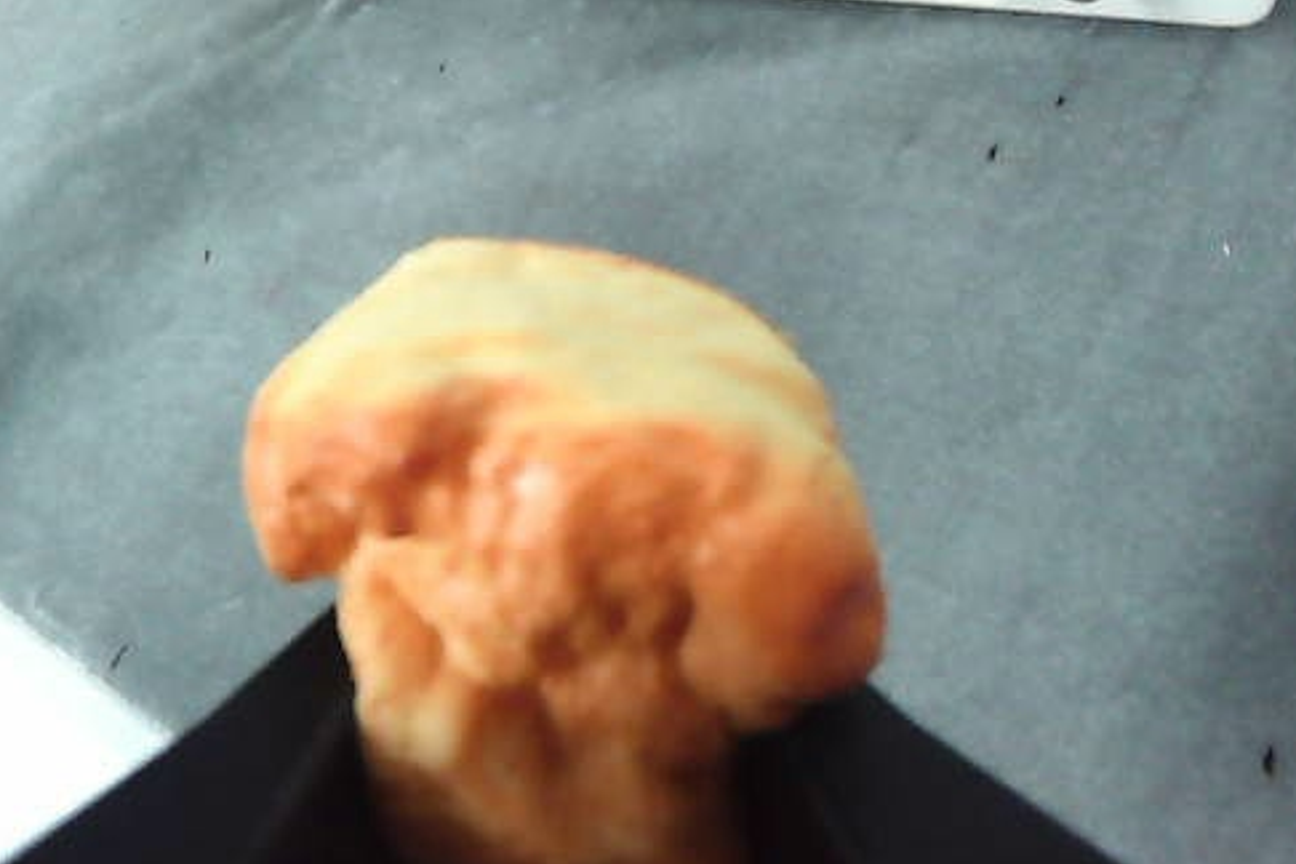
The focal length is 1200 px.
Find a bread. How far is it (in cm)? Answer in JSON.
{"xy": [566, 548], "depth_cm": 7.8}
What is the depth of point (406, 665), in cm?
8.3
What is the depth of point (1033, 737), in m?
0.27
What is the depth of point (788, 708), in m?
0.08
